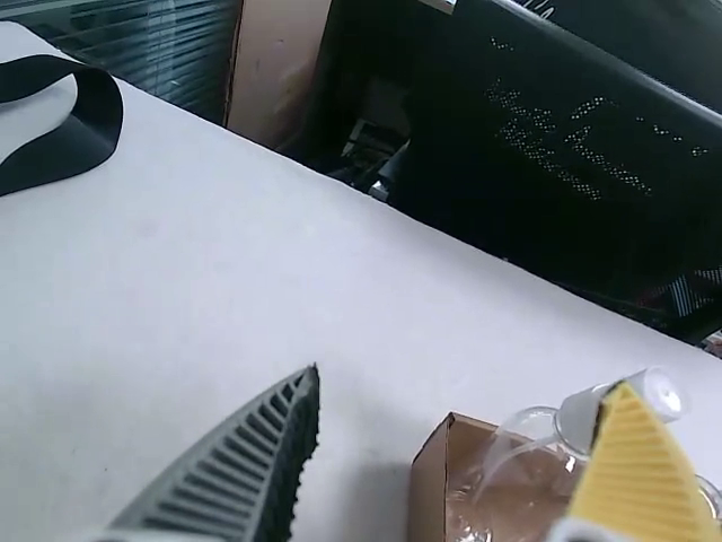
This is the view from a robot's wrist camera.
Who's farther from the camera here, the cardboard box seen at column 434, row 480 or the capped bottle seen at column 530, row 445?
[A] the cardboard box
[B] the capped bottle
A
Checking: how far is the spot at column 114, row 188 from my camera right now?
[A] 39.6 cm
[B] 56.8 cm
A
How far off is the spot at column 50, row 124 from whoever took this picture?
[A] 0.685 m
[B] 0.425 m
B
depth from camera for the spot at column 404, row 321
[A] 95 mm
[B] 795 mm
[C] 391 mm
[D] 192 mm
C
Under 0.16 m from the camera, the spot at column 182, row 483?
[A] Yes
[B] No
A
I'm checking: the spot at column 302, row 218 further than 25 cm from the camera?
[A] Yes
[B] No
A
